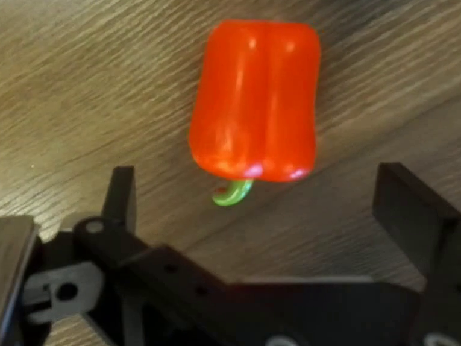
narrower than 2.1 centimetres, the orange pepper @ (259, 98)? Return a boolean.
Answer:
false
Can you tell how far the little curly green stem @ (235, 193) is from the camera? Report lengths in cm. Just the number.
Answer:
21.1
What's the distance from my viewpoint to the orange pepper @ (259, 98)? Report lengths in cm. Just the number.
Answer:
16.8
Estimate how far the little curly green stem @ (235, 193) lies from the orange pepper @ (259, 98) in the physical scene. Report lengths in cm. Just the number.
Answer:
6.0
